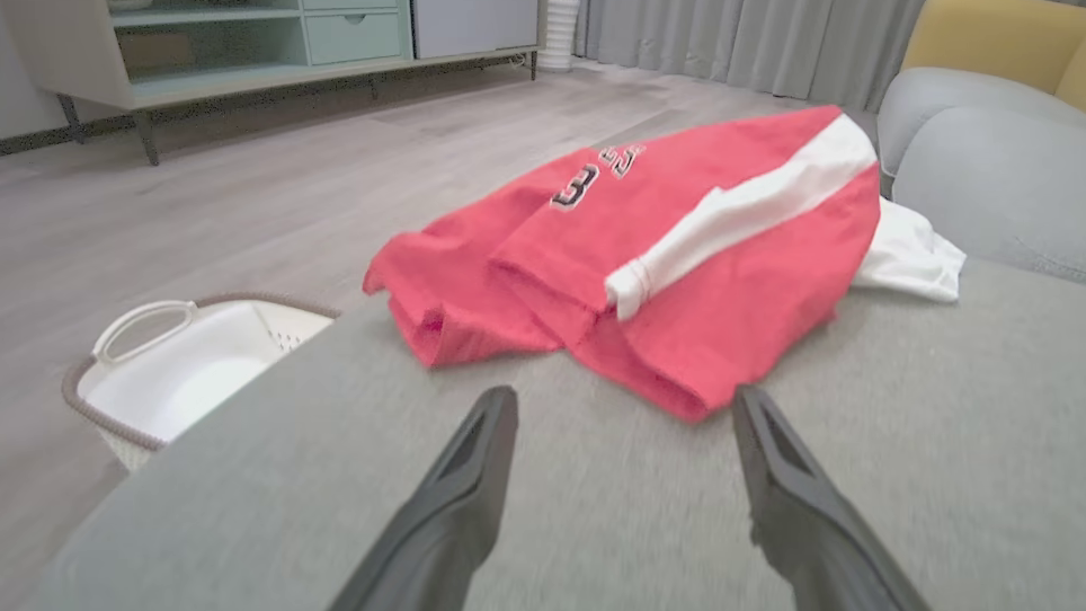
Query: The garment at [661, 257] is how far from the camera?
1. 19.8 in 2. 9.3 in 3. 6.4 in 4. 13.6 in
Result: 2.
